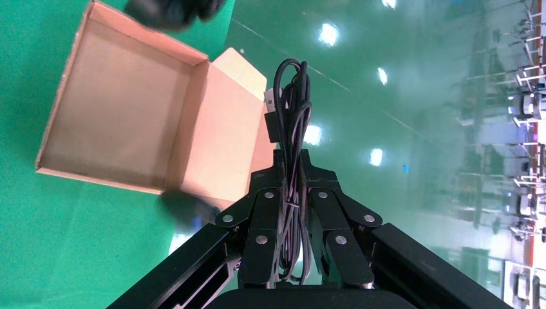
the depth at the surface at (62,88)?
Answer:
37 cm.
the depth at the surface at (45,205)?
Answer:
37 cm.
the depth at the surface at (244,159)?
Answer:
55 cm.
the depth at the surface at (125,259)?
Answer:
43 cm.
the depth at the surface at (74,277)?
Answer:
39 cm.
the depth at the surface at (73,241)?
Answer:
38 cm.
